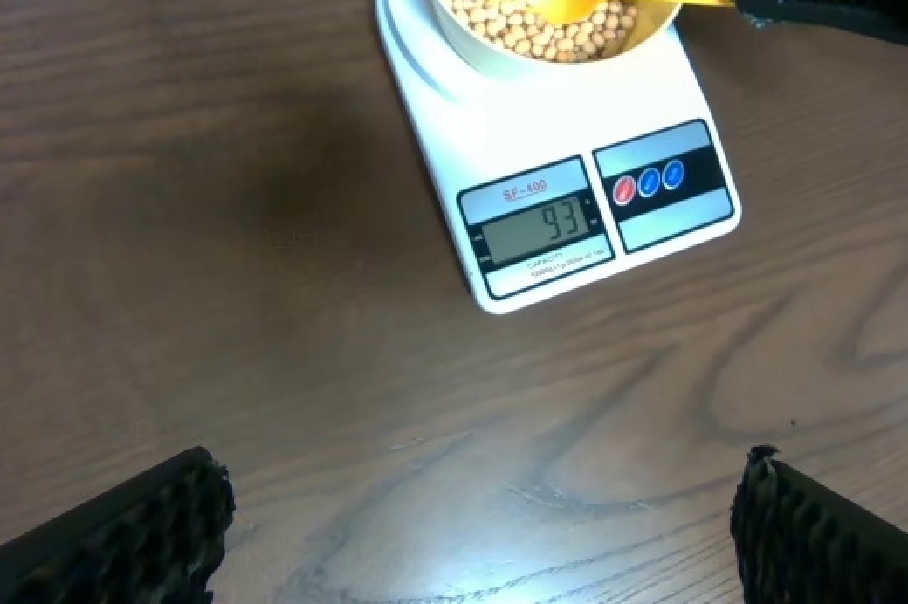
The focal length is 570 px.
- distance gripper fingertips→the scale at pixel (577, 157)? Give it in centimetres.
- 21.7 cm
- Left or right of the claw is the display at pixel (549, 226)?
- right
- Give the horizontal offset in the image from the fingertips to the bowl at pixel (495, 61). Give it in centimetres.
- 0.2 cm to the right
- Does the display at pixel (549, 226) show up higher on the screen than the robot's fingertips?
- yes
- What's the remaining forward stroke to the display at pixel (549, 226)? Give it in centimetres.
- 19.5 cm
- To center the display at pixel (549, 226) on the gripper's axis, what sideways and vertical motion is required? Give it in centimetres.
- 2.9 cm to the right, 2.3 cm down
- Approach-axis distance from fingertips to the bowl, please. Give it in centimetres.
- 18.1 cm
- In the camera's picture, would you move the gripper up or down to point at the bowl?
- up
